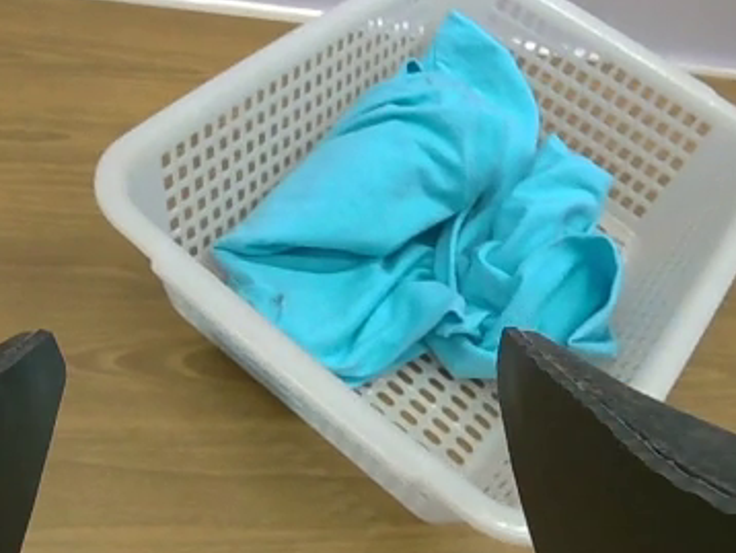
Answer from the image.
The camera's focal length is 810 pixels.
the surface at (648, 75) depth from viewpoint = 524 millimeters
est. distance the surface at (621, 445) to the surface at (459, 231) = 390 millimeters
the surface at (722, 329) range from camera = 544 millimeters
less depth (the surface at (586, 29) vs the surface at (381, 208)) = the surface at (381, 208)
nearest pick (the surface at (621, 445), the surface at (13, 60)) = the surface at (621, 445)
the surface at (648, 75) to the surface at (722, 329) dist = 173 millimeters
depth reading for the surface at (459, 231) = 482 millimeters
